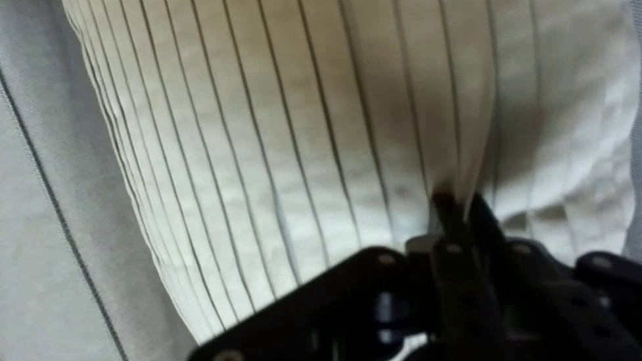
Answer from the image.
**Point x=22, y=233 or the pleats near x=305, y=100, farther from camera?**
point x=22, y=233

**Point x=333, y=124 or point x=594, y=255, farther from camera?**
point x=333, y=124

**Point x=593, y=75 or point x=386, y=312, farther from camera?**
point x=593, y=75

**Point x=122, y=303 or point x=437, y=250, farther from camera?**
point x=122, y=303

